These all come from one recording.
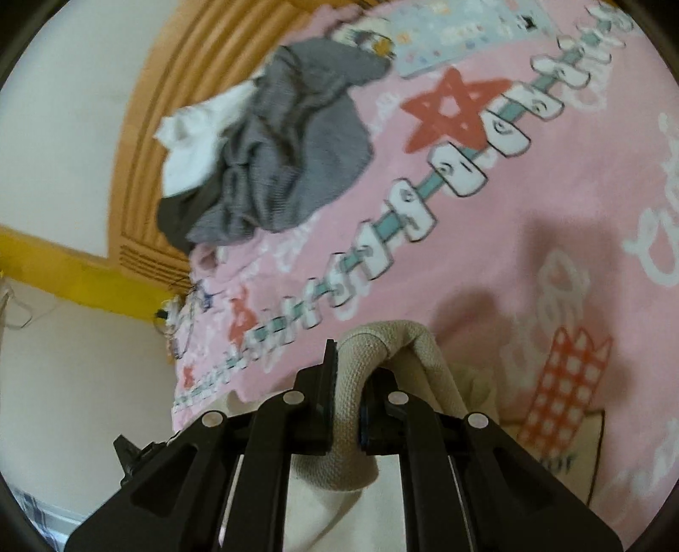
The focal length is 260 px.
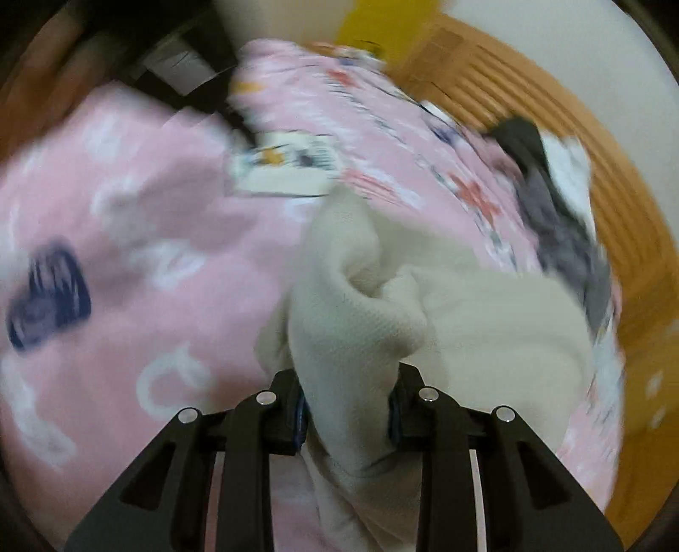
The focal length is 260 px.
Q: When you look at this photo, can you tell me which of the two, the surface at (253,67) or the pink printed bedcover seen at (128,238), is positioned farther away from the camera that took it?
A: the surface at (253,67)
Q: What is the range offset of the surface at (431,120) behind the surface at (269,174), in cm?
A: 45.1 centimetres
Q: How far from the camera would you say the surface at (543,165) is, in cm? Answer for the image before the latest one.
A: 15.2 centimetres
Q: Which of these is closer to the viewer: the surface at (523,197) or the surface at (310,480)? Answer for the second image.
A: the surface at (310,480)
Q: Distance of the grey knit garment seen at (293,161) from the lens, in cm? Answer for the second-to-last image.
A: 37.6 centimetres
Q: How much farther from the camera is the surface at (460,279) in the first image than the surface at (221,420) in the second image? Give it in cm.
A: 13.2 centimetres
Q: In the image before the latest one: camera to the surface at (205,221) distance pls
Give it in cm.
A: 47.9 centimetres
